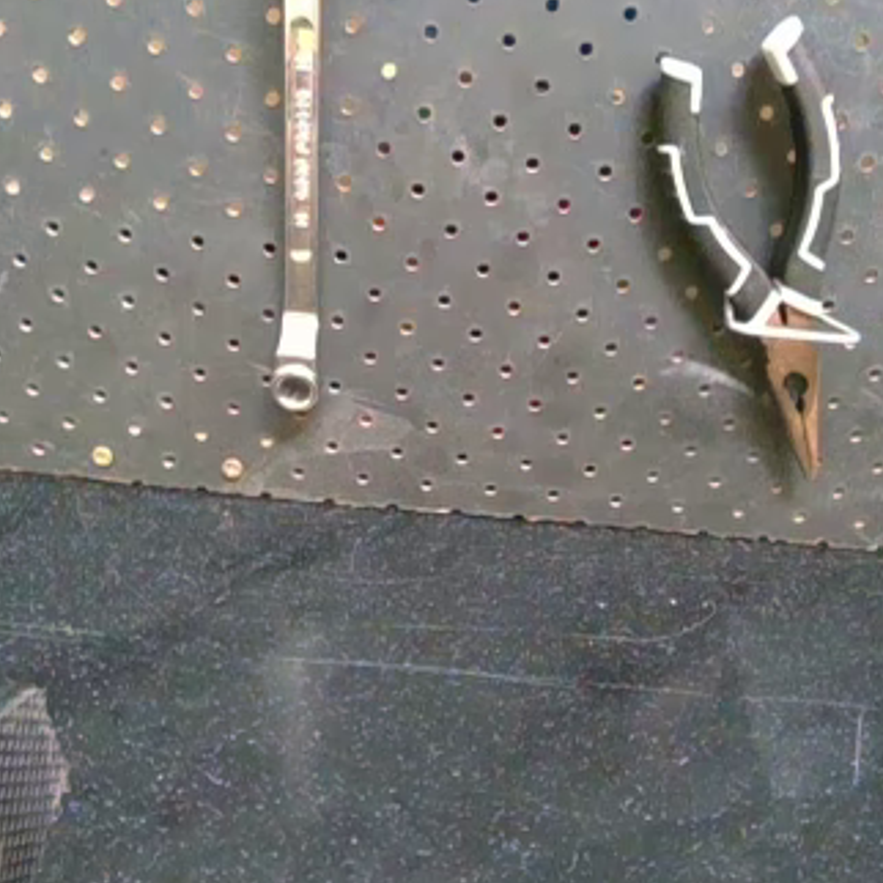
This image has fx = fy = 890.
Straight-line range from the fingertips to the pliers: 9.9 inches.
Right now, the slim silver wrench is 9.5 inches from the gripper tips.
